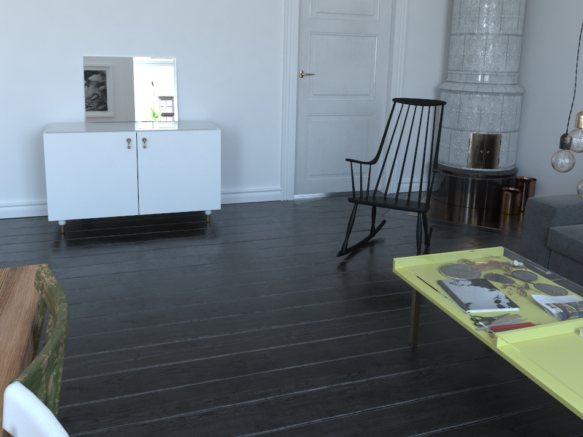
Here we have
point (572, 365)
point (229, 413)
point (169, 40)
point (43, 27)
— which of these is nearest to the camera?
point (229, 413)

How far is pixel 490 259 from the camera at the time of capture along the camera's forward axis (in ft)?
35.6

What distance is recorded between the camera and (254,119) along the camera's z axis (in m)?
4.59

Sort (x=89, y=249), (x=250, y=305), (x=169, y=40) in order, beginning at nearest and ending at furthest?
1. (x=250, y=305)
2. (x=89, y=249)
3. (x=169, y=40)

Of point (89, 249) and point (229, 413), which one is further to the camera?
point (89, 249)

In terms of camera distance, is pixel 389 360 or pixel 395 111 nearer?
pixel 389 360

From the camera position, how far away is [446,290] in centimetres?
1039

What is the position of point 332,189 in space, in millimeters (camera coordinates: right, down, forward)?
(390, -278, 5079)

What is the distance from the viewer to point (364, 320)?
109 inches

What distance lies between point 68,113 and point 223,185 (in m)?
1.37

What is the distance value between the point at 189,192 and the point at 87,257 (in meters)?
0.87

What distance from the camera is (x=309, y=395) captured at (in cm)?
219

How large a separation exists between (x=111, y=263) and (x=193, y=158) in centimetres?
99

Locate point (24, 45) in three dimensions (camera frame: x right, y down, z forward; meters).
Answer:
(-1.96, -1.27, 3.87)

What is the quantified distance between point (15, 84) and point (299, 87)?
2.25 m

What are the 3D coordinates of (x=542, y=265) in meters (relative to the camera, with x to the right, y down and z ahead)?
(1.48, 0.28, 3.24)

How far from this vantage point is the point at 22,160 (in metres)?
4.11

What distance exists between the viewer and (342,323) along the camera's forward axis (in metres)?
2.74

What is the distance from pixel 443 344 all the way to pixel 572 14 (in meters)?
3.13

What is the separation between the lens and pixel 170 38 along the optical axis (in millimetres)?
4170

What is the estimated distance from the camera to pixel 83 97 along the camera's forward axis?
4.11m

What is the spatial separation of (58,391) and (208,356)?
1378 millimetres

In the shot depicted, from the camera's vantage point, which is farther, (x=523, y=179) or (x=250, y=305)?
(x=523, y=179)
